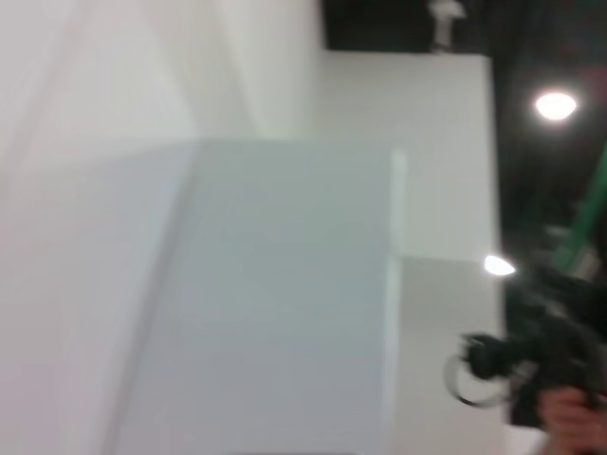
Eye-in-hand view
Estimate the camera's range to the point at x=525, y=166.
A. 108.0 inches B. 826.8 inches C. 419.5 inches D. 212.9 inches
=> A
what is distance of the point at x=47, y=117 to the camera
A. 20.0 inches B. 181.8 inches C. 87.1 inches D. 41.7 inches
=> A
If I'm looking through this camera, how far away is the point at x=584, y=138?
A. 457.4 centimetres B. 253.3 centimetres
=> B
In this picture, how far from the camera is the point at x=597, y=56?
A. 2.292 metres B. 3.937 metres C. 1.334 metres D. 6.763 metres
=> A
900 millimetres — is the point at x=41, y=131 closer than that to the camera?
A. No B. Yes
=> B
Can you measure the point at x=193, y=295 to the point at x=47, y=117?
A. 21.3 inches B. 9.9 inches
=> B
